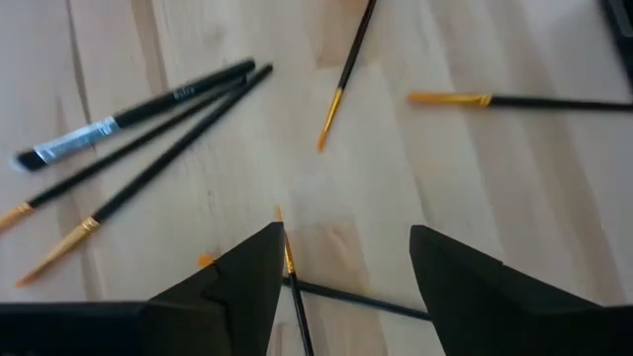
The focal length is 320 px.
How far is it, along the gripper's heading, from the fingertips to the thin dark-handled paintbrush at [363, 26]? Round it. Estimated 13 centimeters.
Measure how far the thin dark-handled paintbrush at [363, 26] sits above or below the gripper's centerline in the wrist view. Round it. About 8 centimeters up.
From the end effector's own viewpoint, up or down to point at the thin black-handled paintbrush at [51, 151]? The answer is up.
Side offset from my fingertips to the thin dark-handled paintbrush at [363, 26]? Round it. From here, 2 centimeters right.
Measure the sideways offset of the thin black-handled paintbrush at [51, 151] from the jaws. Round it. About 15 centimeters left.
